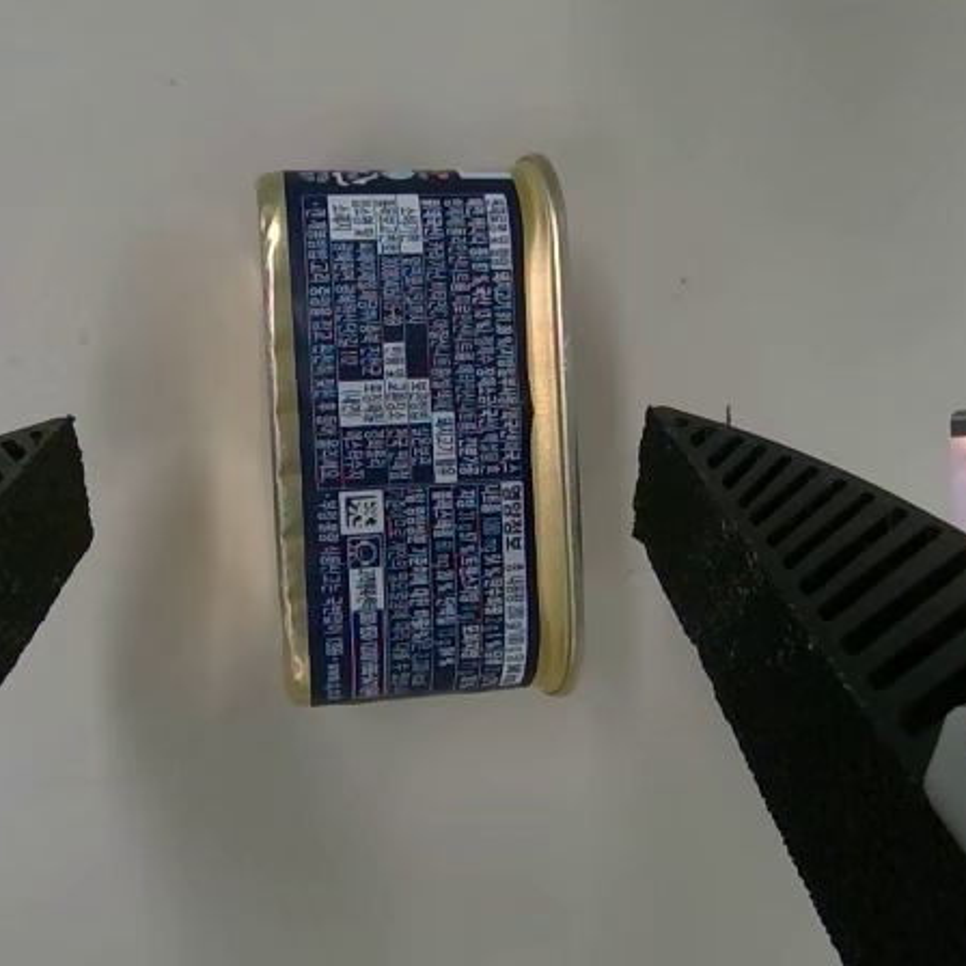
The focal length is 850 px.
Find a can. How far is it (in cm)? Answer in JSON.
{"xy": [408, 438], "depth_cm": 14.0}
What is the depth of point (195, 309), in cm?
18.3
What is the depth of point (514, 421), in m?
0.142
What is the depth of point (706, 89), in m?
0.208
